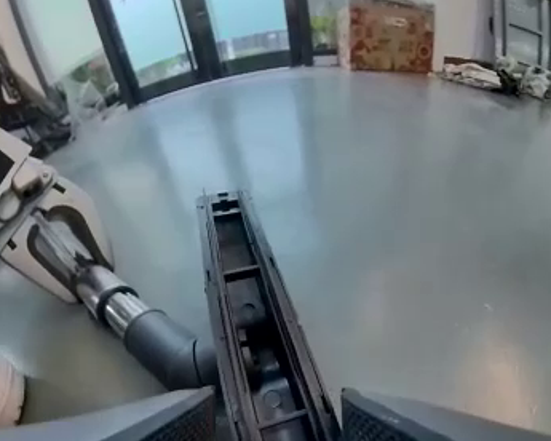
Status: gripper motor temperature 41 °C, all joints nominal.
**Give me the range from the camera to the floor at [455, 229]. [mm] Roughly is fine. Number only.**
263

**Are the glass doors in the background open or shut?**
The glass doors look shut.

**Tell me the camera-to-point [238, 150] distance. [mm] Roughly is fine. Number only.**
551

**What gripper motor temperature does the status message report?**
The reported gripper motor temperature is 41 °C.

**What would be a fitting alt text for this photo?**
A long black slotted attachment joined to a tube is held above a shiny grey floor, with dark-framed glass doors behind.

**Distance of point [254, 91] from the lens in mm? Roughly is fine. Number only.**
1190

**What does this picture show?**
It shows a gripper's view of a long black hollow head on a tube above a smooth grey floor, with a white object at the left and glass doors and a patterned brown box in the background.

